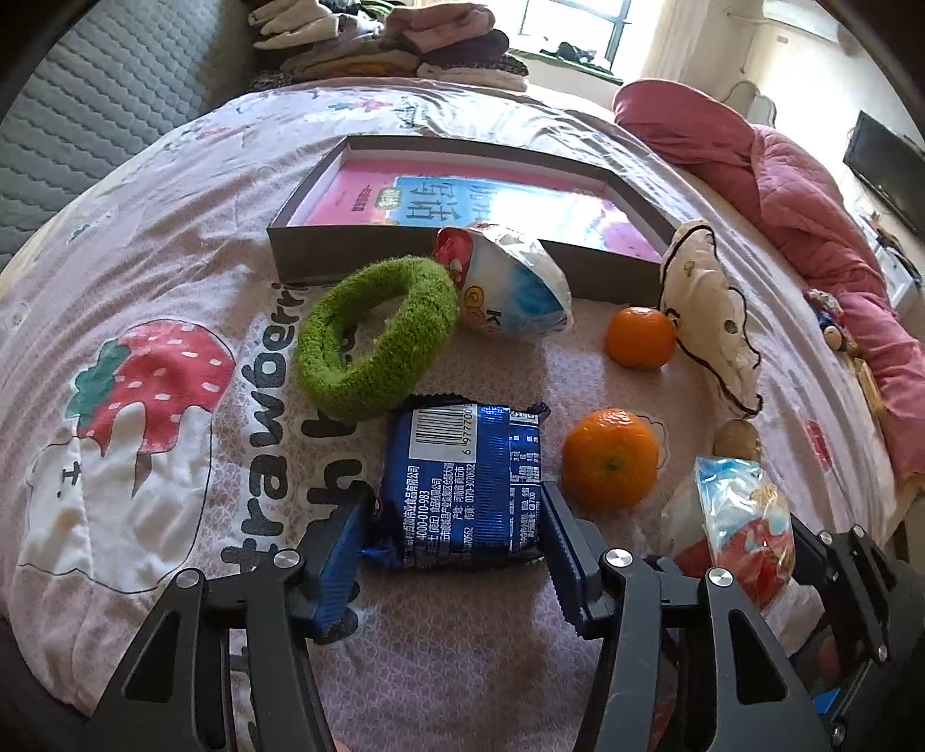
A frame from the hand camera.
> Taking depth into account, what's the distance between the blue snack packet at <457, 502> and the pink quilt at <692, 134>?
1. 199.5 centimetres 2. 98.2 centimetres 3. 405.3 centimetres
2.
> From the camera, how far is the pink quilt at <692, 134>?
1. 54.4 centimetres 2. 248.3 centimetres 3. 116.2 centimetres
1.
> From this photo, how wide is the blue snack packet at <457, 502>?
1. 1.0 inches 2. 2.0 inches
2.
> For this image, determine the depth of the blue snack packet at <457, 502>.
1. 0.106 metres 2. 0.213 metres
1.
